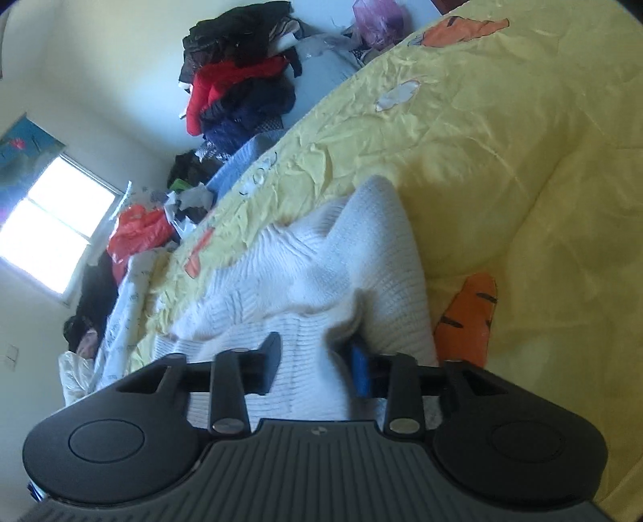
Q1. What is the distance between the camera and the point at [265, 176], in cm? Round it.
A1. 48 centimetres

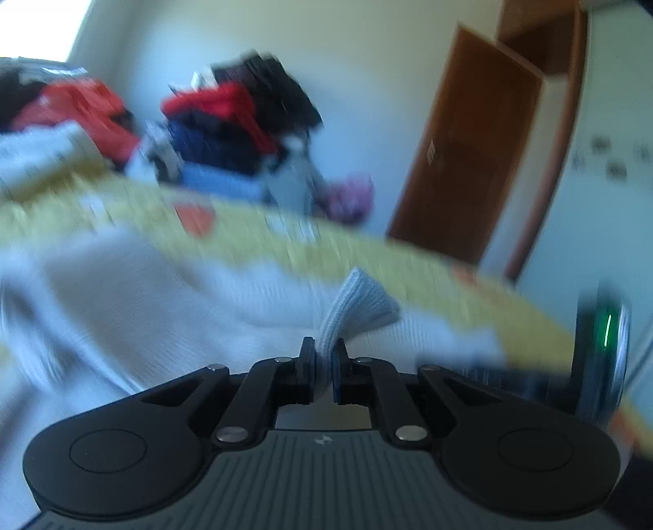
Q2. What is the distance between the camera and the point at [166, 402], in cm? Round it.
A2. 7 centimetres

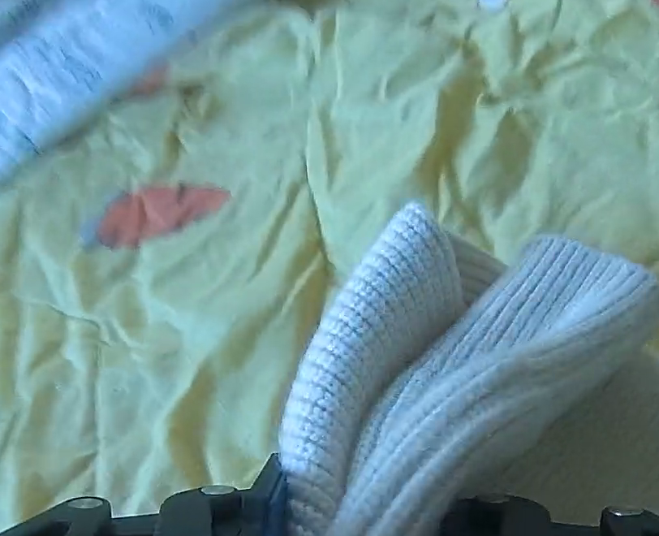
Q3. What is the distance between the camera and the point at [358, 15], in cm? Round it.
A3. 36 centimetres

